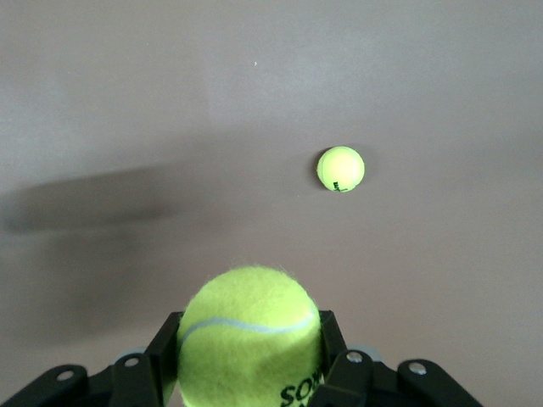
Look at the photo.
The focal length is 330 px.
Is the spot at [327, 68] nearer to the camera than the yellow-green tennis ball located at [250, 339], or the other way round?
Should be the yellow-green tennis ball located at [250, 339].

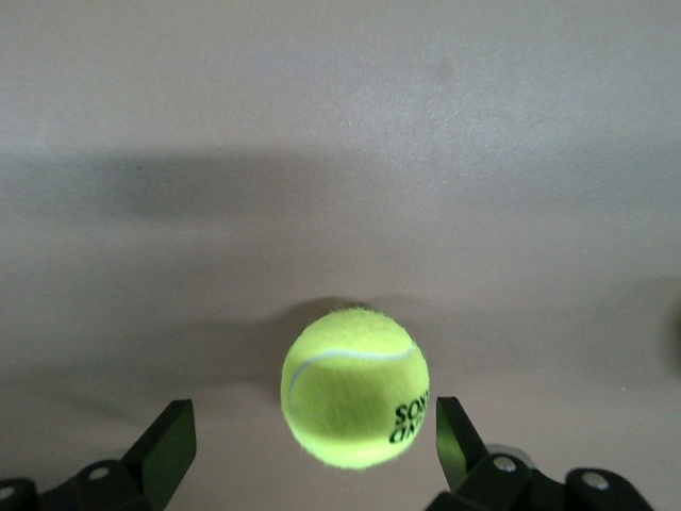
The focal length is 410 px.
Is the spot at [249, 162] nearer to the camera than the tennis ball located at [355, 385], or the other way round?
Should be the tennis ball located at [355, 385].

